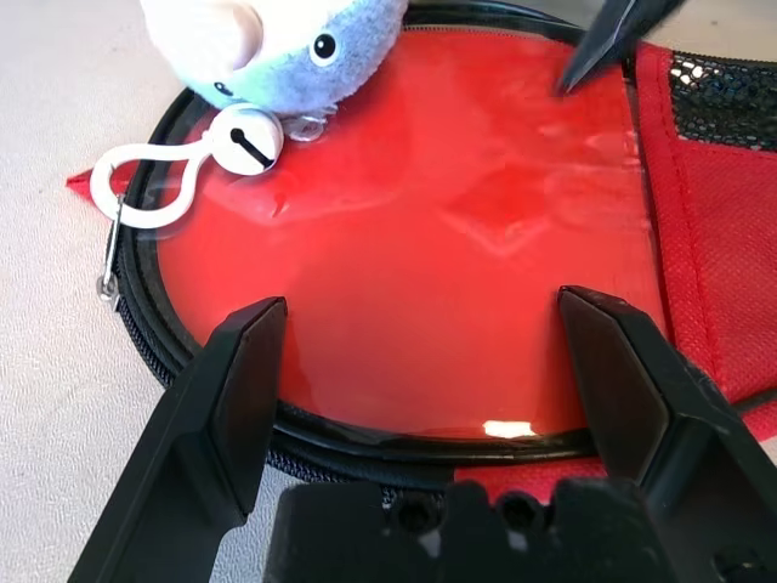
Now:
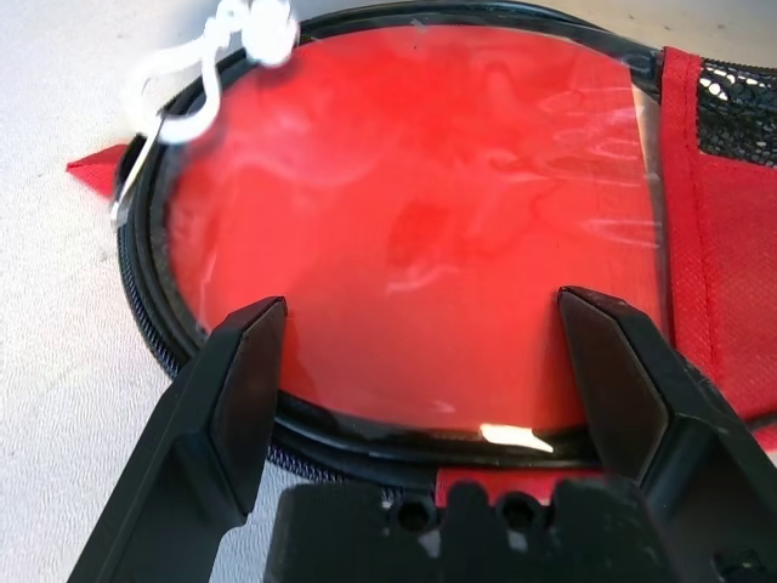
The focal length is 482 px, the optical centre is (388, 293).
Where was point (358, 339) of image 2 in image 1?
[359, 340]
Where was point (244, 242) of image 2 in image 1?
[241, 252]
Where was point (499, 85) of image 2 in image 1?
[482, 86]
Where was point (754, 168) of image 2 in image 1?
[732, 150]
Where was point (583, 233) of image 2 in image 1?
[572, 225]
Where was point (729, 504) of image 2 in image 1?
on the gripper
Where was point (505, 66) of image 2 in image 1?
[487, 67]
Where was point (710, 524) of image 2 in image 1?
on the gripper
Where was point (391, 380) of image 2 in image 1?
[393, 378]
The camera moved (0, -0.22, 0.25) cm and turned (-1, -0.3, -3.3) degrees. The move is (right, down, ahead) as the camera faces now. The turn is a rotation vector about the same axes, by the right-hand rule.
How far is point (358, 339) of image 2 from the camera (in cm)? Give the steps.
Match in image 1: (359, 340)
Lens distortion: small
Corrected for the turn = (359, 340) rotated by (1, 0.3, 3.3) degrees = (359, 330)
Disparity in y = 330 - 339 = -9 px, too small to triangulate
Estimated depth ≈ 12.2 cm
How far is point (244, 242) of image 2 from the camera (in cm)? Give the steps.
Match in image 1: (241, 252)
Lens distortion: small
Corrected for the turn = (241, 252) rotated by (1, 0.3, 3.3) degrees = (246, 235)
Disparity in y = 235 - 242 = -7 px, too small to triangulate
Estimated depth ≈ 13.8 cm
